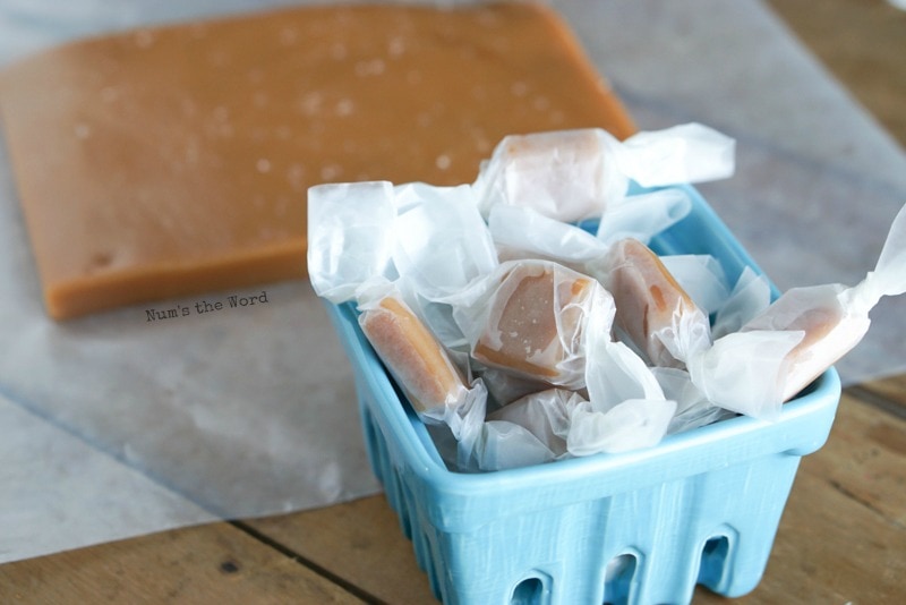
Query: Can you tell me whether the caramel candy at (654, 306) or the spot at pixel (181, 300) is closer to the camera? Answer in a sentence.
Result: The caramel candy at (654, 306) is closer to the camera.
Query: Tell me how far into the scene the wrapped caramel candy at (535, 320) sits, measured from the camera. Answer in cm. Round it. Tell me briefly.
Result: Somewhere near 45 cm.
Query: Measure how far the wax paper wrapper at (597, 167) and the caramel candy at (654, 306) are from each other. Answer in cm. Round it. Answer in a sentence.
Result: I get 6 cm.
Query: Which is the closer of the two, the spot at pixel (493, 331) or the spot at pixel (151, 398)? Tell me briefly.
Result: The spot at pixel (493, 331), I think.
Query: For this image, determine the depth of the wax paper wrapper at (597, 167). Answer in cm. Round it. Answer in a sentence.
Result: I'd say 50 cm.
Query: If I drew a straight line from the wrapped caramel candy at (535, 320) to the spot at pixel (151, 398), how long would it be? Answer in cm. Round it. Tell me briefly.
Result: Roughly 18 cm.
